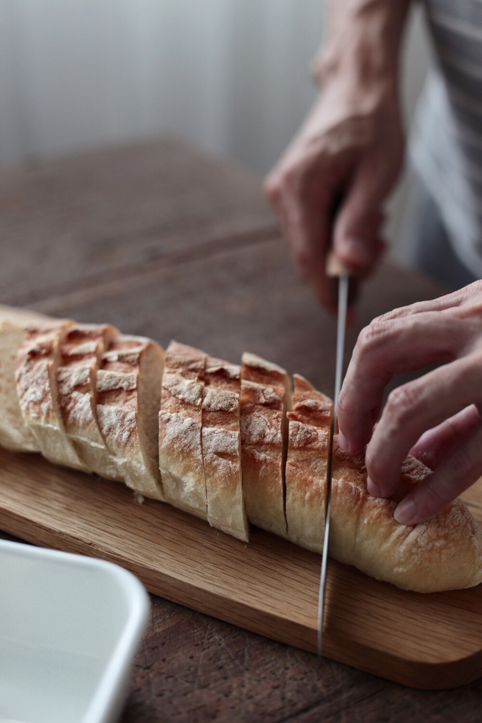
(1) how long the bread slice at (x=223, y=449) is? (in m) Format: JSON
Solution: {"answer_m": 0.075}
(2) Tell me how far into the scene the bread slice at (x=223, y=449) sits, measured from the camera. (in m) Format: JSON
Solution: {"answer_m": 0.425}
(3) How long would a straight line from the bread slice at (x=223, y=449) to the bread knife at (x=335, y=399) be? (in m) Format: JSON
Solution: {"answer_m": 0.092}
